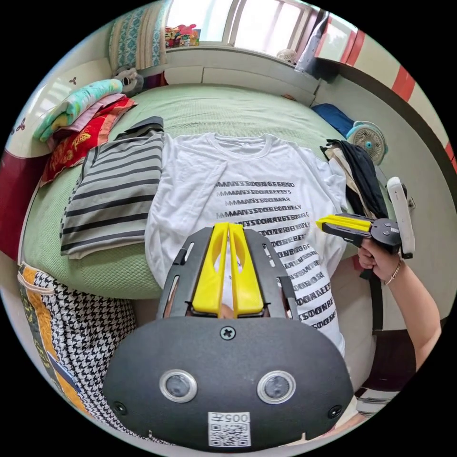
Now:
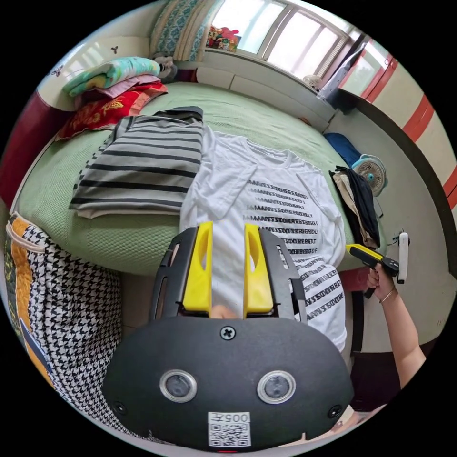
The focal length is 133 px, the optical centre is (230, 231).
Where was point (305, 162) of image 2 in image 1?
[289, 143]
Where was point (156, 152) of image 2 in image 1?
[115, 183]
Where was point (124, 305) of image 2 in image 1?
[138, 320]
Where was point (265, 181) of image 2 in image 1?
[238, 178]
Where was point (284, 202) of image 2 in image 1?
[262, 198]
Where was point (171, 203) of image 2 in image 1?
[135, 232]
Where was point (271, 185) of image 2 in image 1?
[245, 181]
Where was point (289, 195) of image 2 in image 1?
[270, 188]
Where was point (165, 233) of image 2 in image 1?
[138, 261]
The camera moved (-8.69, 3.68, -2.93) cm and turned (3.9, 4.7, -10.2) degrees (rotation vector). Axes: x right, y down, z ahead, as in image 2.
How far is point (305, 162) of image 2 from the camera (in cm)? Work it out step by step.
Same point in image 1: (289, 143)
Lens distortion: too large to triangulate
Estimated depth ≈ 49.4 cm
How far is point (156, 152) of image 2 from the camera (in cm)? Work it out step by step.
Same point in image 1: (115, 183)
Lens distortion: too large to triangulate
Estimated depth ≈ 23.4 cm
